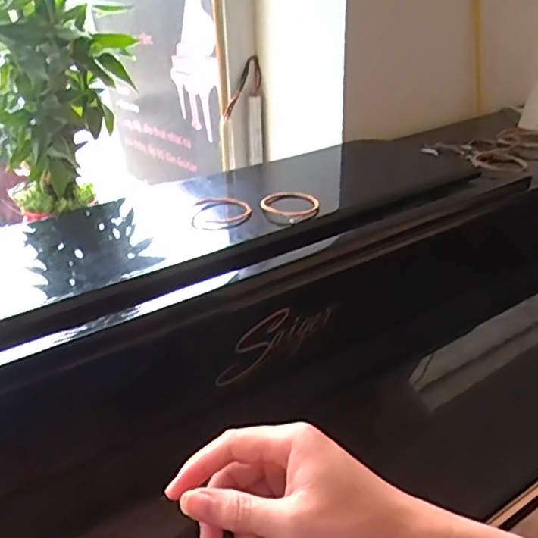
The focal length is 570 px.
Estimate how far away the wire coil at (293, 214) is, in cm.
54.9
